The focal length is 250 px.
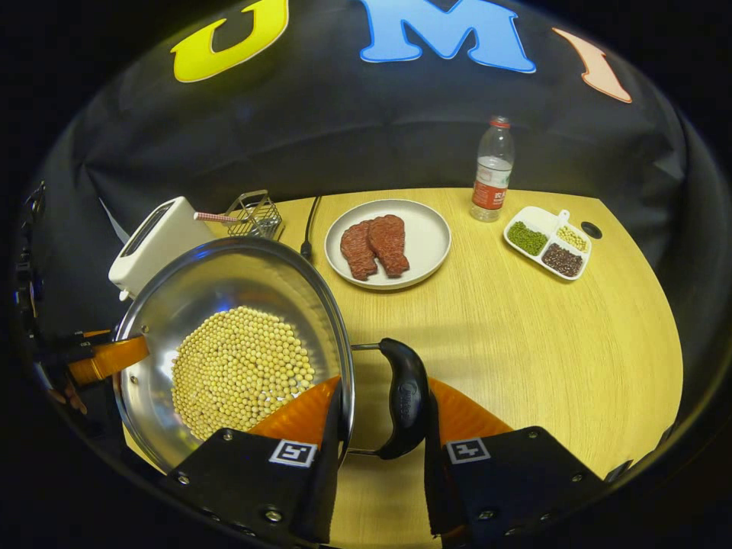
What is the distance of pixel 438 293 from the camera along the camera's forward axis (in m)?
0.336

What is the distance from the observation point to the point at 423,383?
0.113 meters

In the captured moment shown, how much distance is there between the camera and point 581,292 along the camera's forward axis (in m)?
0.273

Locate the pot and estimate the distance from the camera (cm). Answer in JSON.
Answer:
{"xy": [229, 283], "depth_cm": 22.7}

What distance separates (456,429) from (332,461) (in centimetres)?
5.1

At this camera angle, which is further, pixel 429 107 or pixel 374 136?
pixel 374 136

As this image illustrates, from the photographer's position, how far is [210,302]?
9.11 inches

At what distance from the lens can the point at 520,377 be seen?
0.753ft

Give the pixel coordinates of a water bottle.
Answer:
[492,172]

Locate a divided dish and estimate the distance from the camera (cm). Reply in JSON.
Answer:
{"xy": [549, 242], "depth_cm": 33.1}

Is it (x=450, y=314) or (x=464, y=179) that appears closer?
(x=450, y=314)

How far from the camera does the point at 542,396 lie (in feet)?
0.665

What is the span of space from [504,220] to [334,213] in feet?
1.135

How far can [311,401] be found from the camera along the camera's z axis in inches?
4.19

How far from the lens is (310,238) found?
457 millimetres

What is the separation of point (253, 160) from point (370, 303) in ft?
1.450

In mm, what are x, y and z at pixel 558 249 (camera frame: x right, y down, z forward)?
(329, -51, 322)

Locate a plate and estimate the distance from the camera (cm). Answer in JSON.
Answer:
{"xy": [423, 236], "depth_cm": 40.5}

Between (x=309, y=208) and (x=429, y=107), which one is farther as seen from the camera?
(x=309, y=208)

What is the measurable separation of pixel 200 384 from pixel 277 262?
172 millimetres

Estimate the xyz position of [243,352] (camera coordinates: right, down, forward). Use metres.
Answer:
(-0.119, 0.085, 0.205)
